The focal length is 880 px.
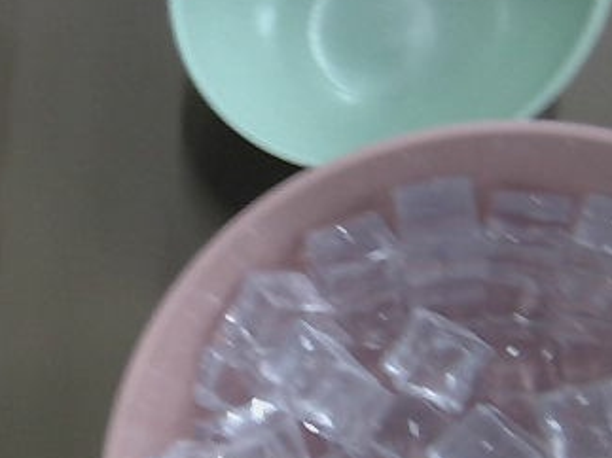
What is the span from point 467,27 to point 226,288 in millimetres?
141

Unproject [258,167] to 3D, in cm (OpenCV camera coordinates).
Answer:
(-1.8, -2.4, 33.8)

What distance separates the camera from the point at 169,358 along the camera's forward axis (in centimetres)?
25.2

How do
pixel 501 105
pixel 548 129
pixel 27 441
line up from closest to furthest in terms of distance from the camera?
1. pixel 548 129
2. pixel 501 105
3. pixel 27 441

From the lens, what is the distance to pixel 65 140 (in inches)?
13.72

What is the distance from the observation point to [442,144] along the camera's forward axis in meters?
0.251

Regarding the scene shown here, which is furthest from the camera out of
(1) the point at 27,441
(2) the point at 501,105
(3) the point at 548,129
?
(1) the point at 27,441

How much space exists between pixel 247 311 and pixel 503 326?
8.1 cm

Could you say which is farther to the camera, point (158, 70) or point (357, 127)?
point (158, 70)

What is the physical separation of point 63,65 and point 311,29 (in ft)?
0.337

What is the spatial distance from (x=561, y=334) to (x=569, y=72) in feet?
0.265

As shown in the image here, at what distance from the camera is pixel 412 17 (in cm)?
33.8

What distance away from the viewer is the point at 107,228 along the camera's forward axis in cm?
34.0

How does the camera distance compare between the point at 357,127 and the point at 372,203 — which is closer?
the point at 372,203

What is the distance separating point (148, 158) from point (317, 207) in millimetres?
106

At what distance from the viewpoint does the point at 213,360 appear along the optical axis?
263 mm

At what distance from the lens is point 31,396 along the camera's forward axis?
1.093ft

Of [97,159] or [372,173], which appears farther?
[97,159]

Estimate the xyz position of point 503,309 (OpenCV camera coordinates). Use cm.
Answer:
(6.1, 2.5, 28.2)

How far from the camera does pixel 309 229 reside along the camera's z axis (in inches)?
10.48

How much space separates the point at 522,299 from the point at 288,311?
0.072 m

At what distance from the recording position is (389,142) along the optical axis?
0.823 feet

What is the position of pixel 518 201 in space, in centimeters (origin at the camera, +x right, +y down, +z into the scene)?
(6.0, -0.8, 26.2)
